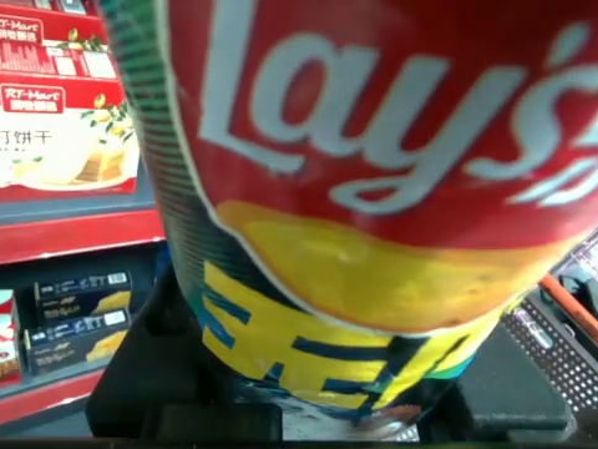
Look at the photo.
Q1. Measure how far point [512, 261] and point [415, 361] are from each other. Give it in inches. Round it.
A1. That's roughly 1in.

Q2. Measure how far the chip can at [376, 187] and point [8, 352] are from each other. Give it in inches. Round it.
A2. That's roughly 28in.

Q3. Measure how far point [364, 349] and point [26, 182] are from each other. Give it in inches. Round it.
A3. That's roughly 17in.

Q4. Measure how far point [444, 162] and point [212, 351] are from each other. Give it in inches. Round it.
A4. That's roughly 2in.

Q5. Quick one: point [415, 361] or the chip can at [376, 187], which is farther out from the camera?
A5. Farther: point [415, 361]

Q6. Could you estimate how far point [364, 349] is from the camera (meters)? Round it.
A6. The camera is 0.06m from point [364, 349].

